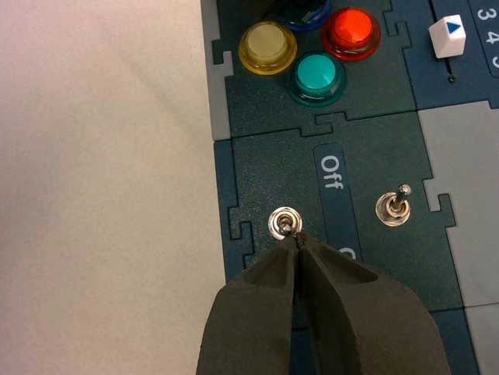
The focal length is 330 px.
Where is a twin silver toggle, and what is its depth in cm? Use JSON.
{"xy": [394, 208], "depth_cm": 16.0}
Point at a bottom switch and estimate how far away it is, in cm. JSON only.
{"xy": [285, 223], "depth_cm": 16.7}
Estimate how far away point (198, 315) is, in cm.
24.6
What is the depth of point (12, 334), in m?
0.254
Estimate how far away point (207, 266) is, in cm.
25.4
